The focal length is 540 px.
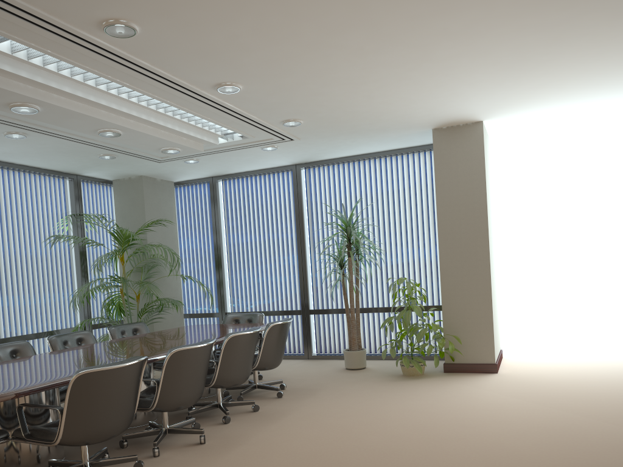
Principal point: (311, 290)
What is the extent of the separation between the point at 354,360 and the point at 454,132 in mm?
3195

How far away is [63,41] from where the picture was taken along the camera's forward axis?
11.8 ft

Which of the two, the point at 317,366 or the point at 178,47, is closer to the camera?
the point at 178,47

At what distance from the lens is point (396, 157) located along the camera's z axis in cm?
783

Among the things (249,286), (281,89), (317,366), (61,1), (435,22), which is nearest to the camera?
(61,1)

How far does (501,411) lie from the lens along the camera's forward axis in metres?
4.87

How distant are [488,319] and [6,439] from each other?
5.15 metres

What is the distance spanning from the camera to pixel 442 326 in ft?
25.3

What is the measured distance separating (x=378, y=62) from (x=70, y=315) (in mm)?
5854

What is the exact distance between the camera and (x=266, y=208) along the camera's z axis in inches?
342

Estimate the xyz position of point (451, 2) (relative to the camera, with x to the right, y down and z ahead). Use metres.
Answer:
(0.89, -1.84, 3.43)

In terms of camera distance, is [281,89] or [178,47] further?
[281,89]

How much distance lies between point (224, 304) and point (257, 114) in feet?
13.3

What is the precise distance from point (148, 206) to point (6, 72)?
468 cm

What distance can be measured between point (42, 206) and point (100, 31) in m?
4.79

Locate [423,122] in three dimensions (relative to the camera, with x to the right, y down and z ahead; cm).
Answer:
(132, -198, 631)

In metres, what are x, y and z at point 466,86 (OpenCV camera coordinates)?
(1.47, -1.94, 5.10)

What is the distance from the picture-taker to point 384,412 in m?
5.09

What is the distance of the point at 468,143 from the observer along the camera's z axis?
21.3 feet

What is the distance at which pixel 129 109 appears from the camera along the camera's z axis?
4954mm

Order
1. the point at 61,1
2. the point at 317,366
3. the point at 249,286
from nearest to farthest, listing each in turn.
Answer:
1. the point at 61,1
2. the point at 317,366
3. the point at 249,286

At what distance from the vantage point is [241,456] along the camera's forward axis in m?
4.11

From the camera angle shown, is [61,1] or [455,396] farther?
[455,396]
